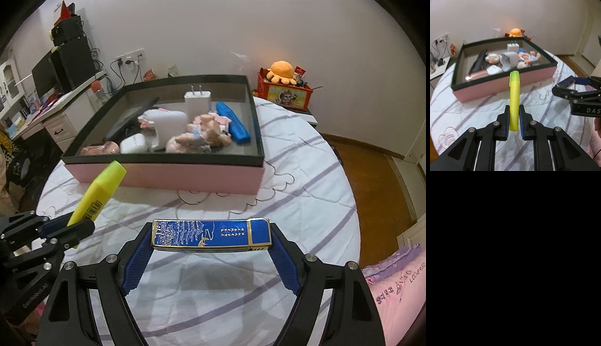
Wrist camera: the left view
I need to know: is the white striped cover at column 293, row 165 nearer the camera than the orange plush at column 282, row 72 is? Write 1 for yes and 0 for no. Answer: 1
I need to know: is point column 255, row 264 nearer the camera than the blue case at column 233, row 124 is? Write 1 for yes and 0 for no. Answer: 1
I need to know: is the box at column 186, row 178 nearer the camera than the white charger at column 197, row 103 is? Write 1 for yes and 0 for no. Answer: 1
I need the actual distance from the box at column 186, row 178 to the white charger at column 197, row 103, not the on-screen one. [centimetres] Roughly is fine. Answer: approx. 14 cm
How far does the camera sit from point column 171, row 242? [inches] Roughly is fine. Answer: approx. 4 in
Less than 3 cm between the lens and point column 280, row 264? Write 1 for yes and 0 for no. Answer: 0
